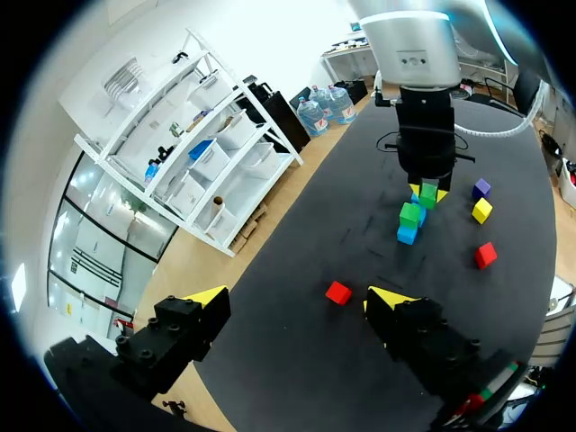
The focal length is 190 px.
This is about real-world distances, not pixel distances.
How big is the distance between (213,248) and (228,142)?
105.2cm

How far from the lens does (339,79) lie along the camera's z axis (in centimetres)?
200.2

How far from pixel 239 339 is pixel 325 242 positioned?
0.295m

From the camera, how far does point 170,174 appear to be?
4.413ft

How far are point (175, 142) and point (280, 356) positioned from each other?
1.715 metres

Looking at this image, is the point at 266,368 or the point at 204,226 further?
the point at 204,226

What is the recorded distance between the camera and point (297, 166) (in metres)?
1.775

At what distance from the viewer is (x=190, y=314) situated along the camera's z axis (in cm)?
6.3

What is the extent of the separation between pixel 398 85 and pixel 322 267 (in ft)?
1.079

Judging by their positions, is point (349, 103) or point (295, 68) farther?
point (295, 68)

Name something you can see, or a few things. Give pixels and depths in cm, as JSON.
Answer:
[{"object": "red cube", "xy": [338, 291], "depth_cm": 29.3}]

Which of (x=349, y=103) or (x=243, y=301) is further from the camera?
(x=349, y=103)

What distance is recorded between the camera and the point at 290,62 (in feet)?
5.372

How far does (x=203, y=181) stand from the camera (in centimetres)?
132.6

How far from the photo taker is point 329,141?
1.737 m

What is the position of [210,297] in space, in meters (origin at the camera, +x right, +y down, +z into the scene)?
(-0.045, 0.040, 0.086)

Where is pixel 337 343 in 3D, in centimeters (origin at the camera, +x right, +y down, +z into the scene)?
(6.9, 20.9, 26.7)

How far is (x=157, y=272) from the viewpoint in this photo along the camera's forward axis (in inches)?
89.77
